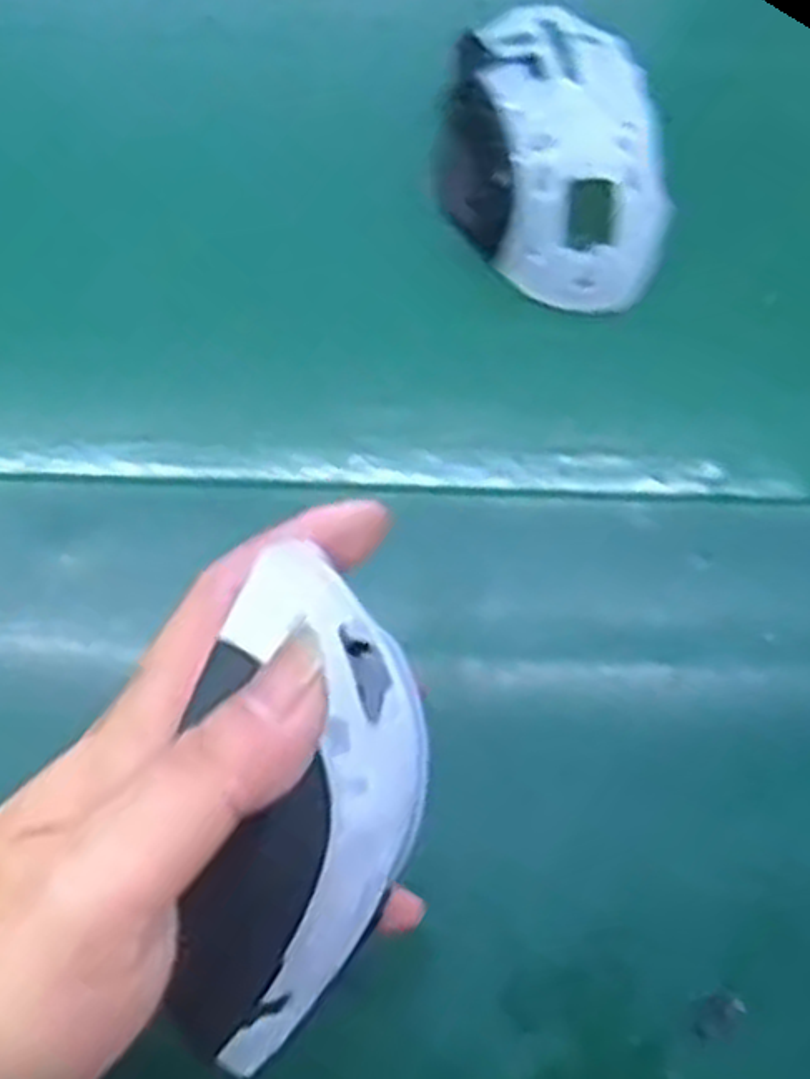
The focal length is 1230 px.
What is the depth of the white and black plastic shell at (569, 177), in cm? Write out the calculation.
Opposite edges: (556, 4), (556, 310)
Physical span ≈ 10.8 cm
Span in the image = 310 - 4 = 306 px
Distance = focal length × physical span / span in the image = 1230 × 10.8 / 306 = 43.4 cm
